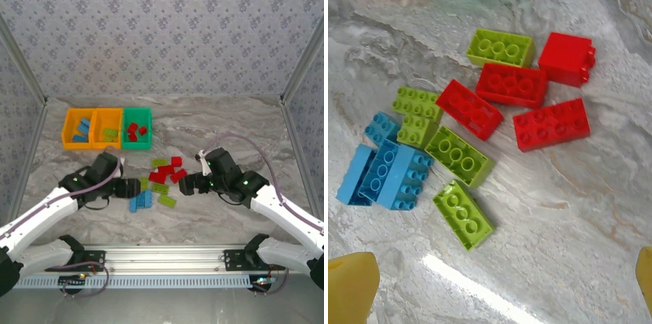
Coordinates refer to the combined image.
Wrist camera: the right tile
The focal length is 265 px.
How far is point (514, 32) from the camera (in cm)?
28.3
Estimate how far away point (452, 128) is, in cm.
28.4
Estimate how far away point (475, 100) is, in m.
0.26
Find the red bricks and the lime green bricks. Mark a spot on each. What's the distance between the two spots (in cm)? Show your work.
Red bricks: pixel (510, 84), depth ~ 25.4 cm
Lime green bricks: pixel (458, 155), depth ~ 26.1 cm
Difference in the image plane ~ 8.6 cm
Depth difference = 26.1 - 25.4 = 0.7 cm
Straight-line distance = sqrt(difference in the image plane**2 + depth difference**2) = sqrt(8.6**2 + 0.7**2) = 8.6 cm
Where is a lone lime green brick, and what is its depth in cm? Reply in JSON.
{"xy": [462, 214], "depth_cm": 25.4}
